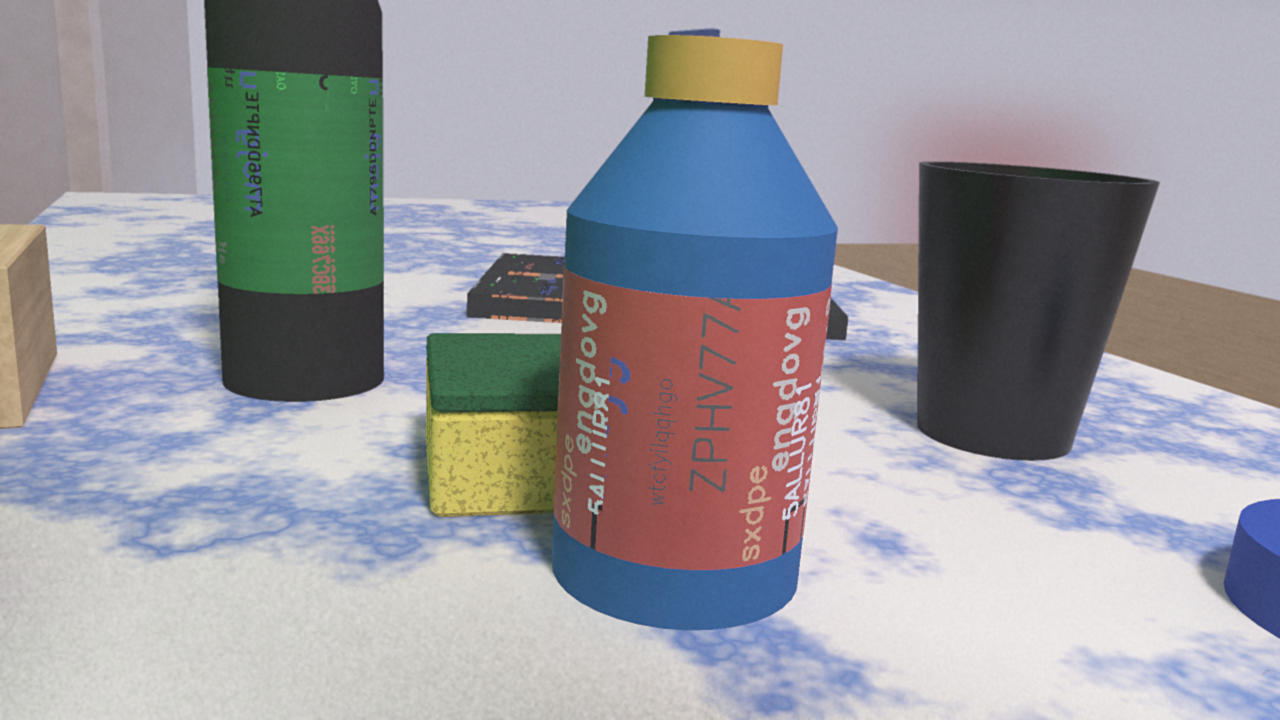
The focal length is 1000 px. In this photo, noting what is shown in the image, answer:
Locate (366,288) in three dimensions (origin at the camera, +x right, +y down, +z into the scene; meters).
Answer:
(-0.101, -0.026, 0.369)

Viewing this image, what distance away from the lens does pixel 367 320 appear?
1.222 feet

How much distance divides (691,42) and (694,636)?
12.9cm

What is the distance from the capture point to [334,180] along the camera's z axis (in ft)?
1.14

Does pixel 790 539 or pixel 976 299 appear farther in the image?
pixel 976 299

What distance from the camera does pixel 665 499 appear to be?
0.711ft

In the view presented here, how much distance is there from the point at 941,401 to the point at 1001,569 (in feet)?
0.34

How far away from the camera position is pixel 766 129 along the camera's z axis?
216mm

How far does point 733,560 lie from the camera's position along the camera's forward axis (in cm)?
22.2

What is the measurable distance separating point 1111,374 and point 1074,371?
0.16m

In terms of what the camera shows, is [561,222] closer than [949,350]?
No

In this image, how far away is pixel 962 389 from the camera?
34.9cm

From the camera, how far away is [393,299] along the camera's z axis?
539mm

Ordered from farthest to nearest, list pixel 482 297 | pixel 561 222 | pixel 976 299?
pixel 561 222 → pixel 482 297 → pixel 976 299

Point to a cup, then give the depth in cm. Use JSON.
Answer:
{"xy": [1018, 299], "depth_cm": 32.9}

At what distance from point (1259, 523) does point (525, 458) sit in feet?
0.63

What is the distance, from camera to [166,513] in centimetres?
26.6

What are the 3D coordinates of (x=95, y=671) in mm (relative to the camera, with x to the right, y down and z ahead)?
(-107, 61, 196)
